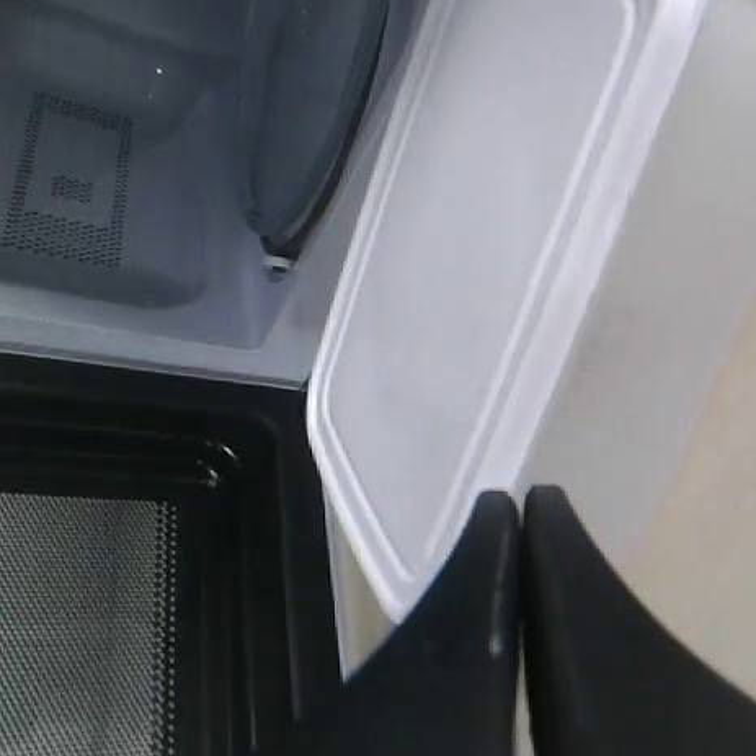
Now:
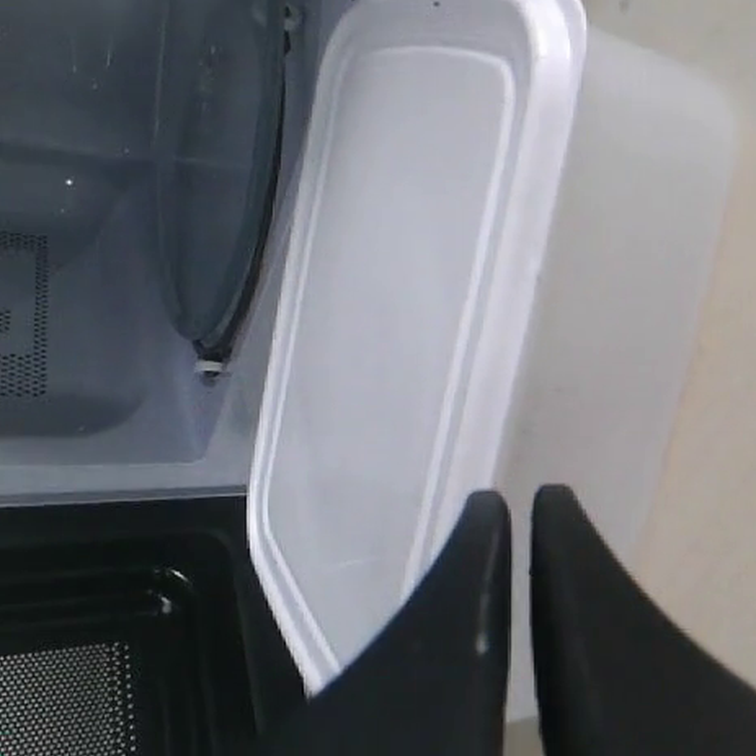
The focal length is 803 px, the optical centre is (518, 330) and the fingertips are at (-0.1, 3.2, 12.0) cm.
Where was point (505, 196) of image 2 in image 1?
[611, 119]
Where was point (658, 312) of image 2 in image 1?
[729, 255]
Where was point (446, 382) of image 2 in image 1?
[525, 290]
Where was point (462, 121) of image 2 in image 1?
[577, 46]
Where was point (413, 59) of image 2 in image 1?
out of view
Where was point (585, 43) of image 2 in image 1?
out of view
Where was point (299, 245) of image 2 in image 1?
[390, 149]
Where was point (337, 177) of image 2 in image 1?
[439, 86]
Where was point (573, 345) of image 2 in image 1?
[648, 273]
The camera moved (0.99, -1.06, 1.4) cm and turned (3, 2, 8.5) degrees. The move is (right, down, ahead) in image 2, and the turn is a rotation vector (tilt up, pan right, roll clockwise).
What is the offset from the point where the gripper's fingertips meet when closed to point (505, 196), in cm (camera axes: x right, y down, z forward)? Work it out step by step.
Same point in image 1: (611, 119)
Lens distortion: small
Corrected for the turn = (611, 119) rotated by (-3, -2, -8.5) degrees = (553, 155)
Parallax in x = 553 - 505 = 48 px
Pixels from centre = 553 - 518 = 35 px
Depth = (focal length * move right - pixels from centre * move ahead) / parallax = (803 * 0.99 - 35 * 1.4) / 48 = (794.97 - 49) / 48 = 745.97 / 48 = 15.5 cm
Right of the camera = (x - centre x) * depth / focal length = (505 - 518) * 15.5 / 803 = -0.3 cm
Down from the camera = (y - centre y) * depth / focal length = (196 - 330) * 15.5 / 803 = -2.6 cm
From the fingertips = (right, down, depth) - fingertips = (-0.3, -2.6, 15.5) - (-0.1, 3.2, 12.0) = (-0.2, -5.8, 3.5) cm
Would the fingertips close on that exact spot? no
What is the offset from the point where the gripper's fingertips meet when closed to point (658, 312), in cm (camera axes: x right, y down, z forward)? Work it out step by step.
Same point in image 1: (729, 255)
Lens distortion: small
Corrected for the turn = (729, 255) rotated by (-3, -2, -8.5) degrees = (688, 270)
Parallax in y = 270 - 312 = -42 px
Pixels from centre = 270 - 330 = -60 px
Depth = (focal length * move down - pixels from centre * move ahead) / parallax = (803 * (-1.06) - (-60) * 1.4) / (-42) = (-851.18 - (-84)) / (-42) = -767.18 / (-42) = 18.3 cm
Right of the camera = (x - centre x) * depth / focal length = (658 - 518) * 18.3 / 803 = 3.2 cm
Down from the camera = (y - centre y) * depth / focal length = (312 - 330) * 18.3 / 803 = -0.4 cm
From the fingertips = (right, down, depth) - fingertips = (3.2, -0.4, 18.3) - (-0.1, 3.2, 12.0) = (3.3, -3.6, 6.3) cm
Would the fingertips close on that exact spot? no
